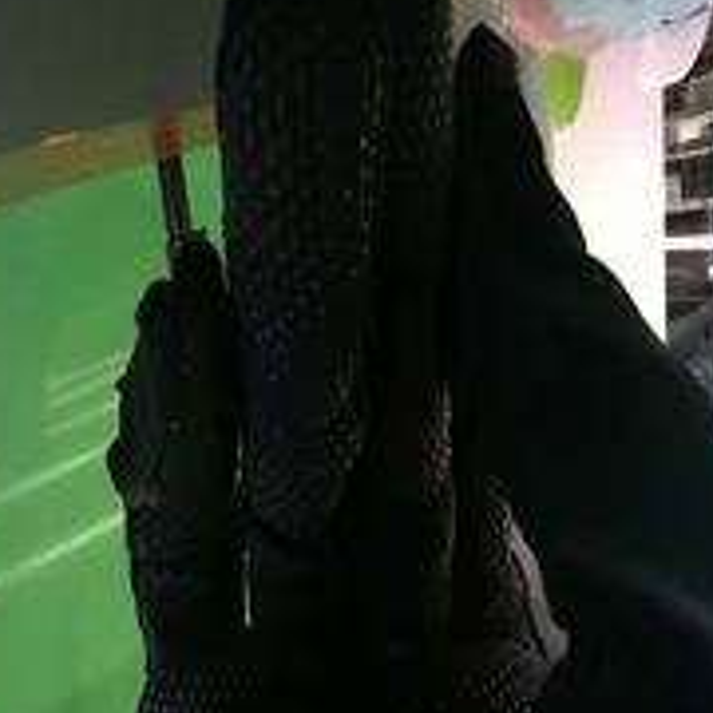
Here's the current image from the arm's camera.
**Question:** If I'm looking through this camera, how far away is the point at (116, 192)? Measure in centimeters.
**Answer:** 107.3 cm

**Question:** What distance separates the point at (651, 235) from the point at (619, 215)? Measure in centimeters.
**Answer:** 35.4 cm

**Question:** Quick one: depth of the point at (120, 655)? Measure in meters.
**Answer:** 1.210 m

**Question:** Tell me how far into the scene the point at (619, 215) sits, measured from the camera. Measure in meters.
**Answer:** 2.777 m

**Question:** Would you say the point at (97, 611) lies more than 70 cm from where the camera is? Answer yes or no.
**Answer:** Yes

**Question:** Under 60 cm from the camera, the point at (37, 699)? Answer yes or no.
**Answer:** No

